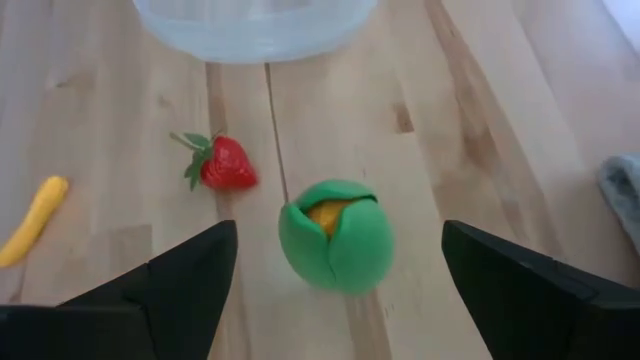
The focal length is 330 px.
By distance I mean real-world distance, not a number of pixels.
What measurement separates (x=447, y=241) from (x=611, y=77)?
0.606 ft

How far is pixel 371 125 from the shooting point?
0.207 meters

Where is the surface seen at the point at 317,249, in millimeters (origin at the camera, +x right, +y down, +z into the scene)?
(0, 23, 109)

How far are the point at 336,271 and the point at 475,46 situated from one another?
18.6 centimetres

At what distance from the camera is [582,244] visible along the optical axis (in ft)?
0.568

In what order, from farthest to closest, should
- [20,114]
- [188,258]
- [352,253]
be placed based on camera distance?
[20,114]
[352,253]
[188,258]

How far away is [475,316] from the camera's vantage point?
0.090 meters

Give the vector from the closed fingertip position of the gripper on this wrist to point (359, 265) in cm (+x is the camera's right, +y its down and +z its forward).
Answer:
(0.4, 1.2, 0.7)

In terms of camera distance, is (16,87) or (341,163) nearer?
(341,163)

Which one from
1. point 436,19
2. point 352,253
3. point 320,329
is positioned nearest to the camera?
point 352,253

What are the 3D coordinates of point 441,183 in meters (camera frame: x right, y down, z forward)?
(0.073, 0.002, 0.192)

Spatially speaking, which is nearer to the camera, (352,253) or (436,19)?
(352,253)

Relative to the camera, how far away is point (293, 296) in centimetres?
18.4

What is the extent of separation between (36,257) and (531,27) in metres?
0.362

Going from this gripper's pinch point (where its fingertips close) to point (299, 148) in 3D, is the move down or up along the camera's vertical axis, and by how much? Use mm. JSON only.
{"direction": "up", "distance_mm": 38}

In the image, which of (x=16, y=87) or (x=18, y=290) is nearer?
(x=18, y=290)

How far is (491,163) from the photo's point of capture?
7.54 inches

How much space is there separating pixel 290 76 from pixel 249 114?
0.128ft

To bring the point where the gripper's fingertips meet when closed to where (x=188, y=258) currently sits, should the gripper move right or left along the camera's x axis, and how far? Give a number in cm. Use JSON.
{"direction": "left", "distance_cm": 4.0}

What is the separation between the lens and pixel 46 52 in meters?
0.262

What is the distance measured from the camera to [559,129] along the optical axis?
0.192 meters

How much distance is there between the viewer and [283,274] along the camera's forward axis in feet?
0.618

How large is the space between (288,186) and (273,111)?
0.054 m

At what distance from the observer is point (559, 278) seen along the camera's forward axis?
0.226 ft

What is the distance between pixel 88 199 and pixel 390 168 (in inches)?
7.94

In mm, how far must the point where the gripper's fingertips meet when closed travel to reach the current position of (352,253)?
7

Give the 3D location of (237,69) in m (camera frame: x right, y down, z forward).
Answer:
(-0.058, -0.079, 0.233)
